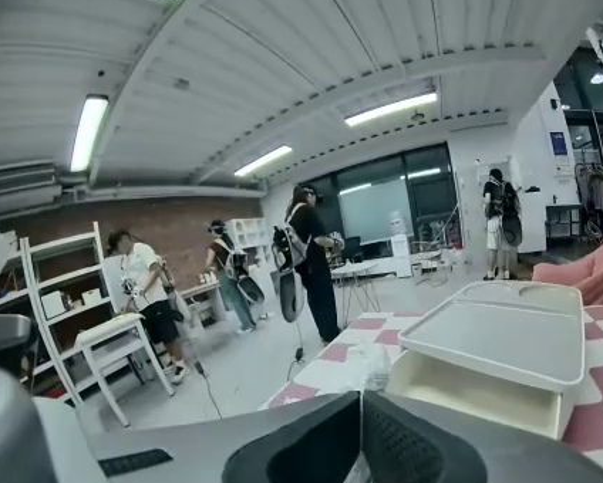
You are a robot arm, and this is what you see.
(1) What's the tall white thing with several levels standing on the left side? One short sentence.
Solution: It's a white shelving unit.
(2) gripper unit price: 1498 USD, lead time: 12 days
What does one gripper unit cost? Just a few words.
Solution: 1498 USD
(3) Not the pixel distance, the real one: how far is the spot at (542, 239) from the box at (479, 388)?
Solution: roughly 4.13 metres
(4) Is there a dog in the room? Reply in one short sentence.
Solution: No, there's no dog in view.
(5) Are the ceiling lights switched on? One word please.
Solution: Yes
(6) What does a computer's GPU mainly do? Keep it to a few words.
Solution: Renders graphics and runs parallel computations
